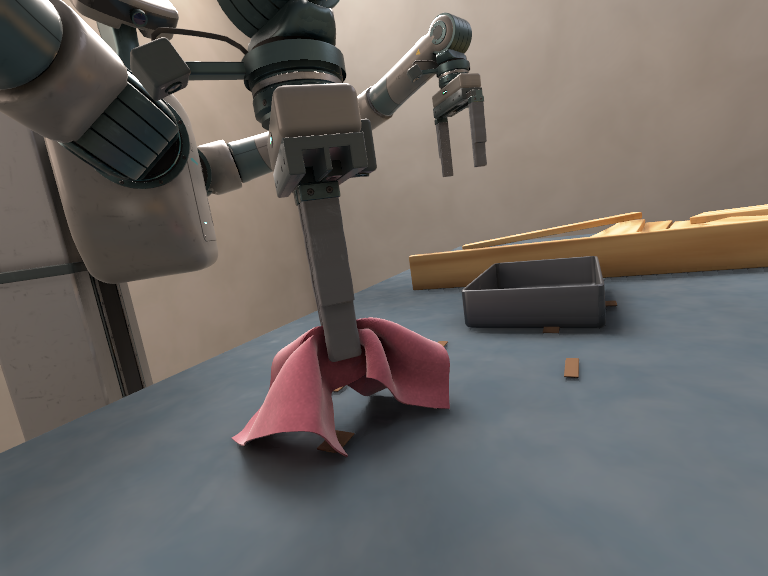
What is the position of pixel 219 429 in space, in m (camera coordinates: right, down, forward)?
(-0.137, 0.118, 0.323)

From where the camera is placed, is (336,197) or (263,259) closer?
(336,197)

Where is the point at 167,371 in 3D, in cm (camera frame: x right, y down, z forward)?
(-108.2, 41.7, 193.2)

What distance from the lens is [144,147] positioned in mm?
462

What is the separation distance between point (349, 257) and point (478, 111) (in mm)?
1995

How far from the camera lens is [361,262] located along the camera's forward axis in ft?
8.715

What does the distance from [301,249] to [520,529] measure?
9.247 feet

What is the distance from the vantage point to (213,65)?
0.788ft

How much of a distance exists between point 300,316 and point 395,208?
106.4 centimetres

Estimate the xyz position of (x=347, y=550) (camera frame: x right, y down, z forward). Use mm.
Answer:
(-17, 125, 185)

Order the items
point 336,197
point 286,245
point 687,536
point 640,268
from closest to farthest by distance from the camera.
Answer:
point 687,536, point 336,197, point 640,268, point 286,245

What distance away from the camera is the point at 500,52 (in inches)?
78.98

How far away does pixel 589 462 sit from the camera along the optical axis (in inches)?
8.70

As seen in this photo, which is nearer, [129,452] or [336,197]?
[336,197]

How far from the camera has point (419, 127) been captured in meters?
2.278

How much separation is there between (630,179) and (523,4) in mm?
1014

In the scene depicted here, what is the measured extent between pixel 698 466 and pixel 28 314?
782 millimetres

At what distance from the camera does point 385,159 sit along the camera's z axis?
7.925 feet

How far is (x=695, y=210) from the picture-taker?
179.2cm

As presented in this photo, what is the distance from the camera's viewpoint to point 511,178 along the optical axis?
83.24 inches

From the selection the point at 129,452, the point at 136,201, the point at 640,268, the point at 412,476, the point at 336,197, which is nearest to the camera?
the point at 412,476

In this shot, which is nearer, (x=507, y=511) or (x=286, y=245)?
(x=507, y=511)

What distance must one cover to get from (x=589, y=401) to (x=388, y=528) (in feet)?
0.585
